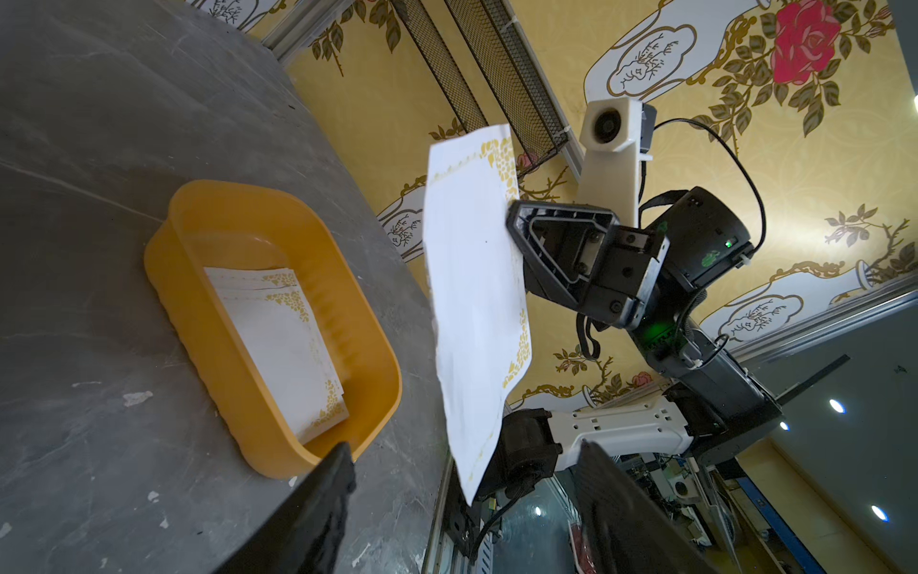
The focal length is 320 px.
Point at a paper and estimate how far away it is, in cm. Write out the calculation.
Location: (263, 297)
Endpoints: (249, 270), (331, 426)
Apparent size = √((331 - 249)² + (426 - 270)²) = 176 px
Physical size ≈ 16.5 cm
Distance from the camera = focal length · physical size / apparent size = 320 · 16.5 / 176 = 30.0 cm
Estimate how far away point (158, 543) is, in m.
0.187
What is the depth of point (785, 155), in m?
0.602
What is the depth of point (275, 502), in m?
0.250
